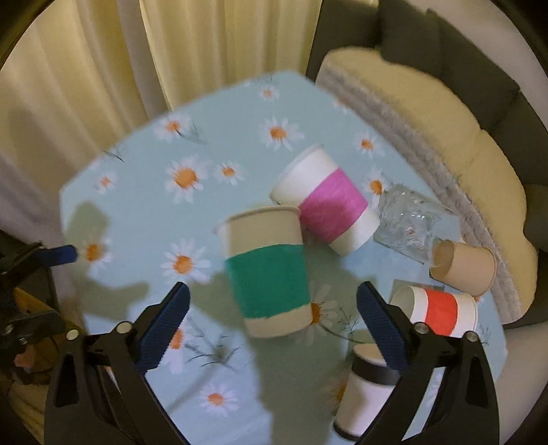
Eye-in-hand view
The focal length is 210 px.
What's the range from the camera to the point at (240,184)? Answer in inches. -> ~9 in
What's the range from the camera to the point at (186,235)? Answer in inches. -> ~8 in
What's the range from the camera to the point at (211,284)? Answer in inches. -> ~8 in
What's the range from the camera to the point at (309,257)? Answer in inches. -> ~8 in
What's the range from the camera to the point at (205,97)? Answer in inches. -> ~12 in
